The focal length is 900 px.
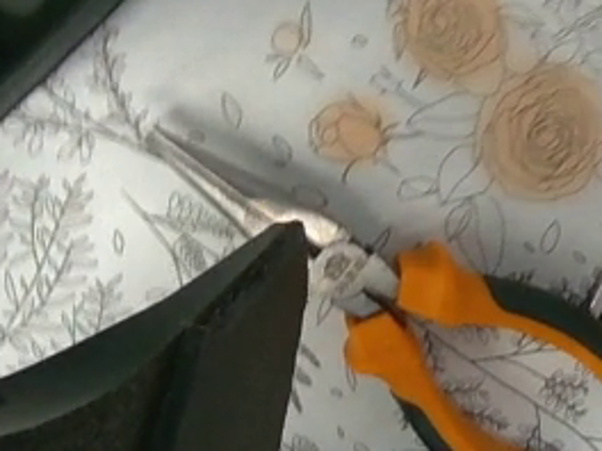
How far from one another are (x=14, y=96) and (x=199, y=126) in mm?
51

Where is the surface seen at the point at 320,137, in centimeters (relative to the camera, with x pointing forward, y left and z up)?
(23.9, -0.5, 2.3)

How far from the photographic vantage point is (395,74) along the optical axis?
0.771ft

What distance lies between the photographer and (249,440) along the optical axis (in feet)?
0.39

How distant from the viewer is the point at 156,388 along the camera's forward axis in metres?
0.09

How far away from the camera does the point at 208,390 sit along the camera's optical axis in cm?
9.9

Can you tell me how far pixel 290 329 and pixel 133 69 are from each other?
0.11 meters

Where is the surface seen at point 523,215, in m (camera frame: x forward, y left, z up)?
(0.250, -0.063, 0.003)

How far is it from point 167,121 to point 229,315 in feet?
0.44

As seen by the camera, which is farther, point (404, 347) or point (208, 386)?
point (404, 347)

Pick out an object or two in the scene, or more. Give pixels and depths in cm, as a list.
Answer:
- pliers (393, 358): 23.9 cm

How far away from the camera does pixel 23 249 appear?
0.24 m

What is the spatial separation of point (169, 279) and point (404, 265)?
0.06 metres

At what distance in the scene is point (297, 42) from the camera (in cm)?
23.1

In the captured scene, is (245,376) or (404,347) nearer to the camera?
(245,376)

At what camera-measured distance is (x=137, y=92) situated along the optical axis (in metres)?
0.23

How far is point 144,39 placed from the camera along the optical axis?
22.8 cm

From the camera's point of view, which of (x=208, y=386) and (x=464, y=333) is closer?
(x=208, y=386)
